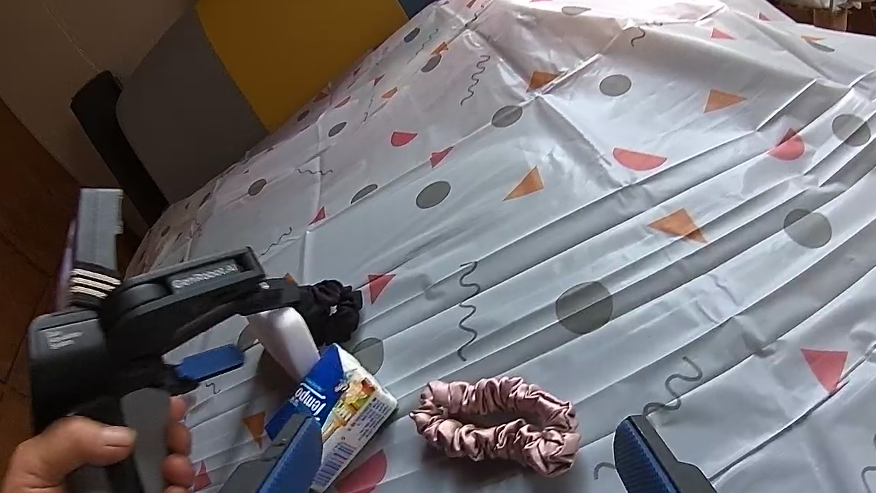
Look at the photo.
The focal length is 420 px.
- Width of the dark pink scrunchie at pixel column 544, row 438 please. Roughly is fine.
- 4 centimeters
